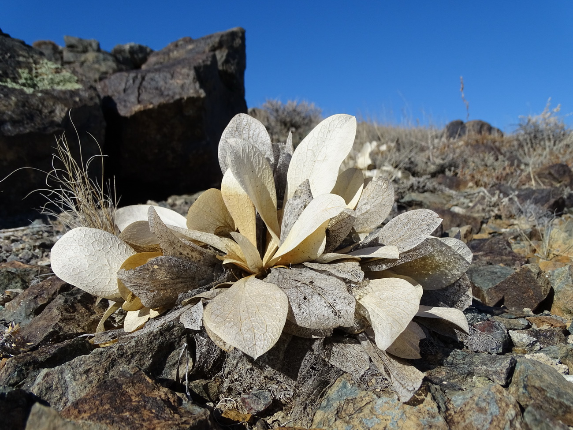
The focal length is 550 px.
Of the dried plant rosette at [284, 257] and the small stone at [517, 289], which has the smaller depth? Tell me briefly.

The dried plant rosette is in front.

The surface at [429, 292] is how far from the camera? [mm] Tell me briefly.

Looks like 367 millimeters.

The tan dried leaf at [164, 280] — depth? [mm] Tell me briefly.

324 millimeters.

Judge whether the papery white leaf at [255, 181] lies more than 100 millimeters away from the camera. Return a boolean.

True

Straight-line distance, the dried plant rosette at [284, 257] to the surface at [429, 292]? [mm] Tell me briefly.

roughly 103 millimeters

Which is farther away in this picture, the surface at [310, 166] or the surface at [273, 364]? Tell me briefly.

It's the surface at [310, 166].

Please report the distance between the lens and the surface at [349, 271]. [mm] Tell me briefly.

Maybe 317 millimeters.

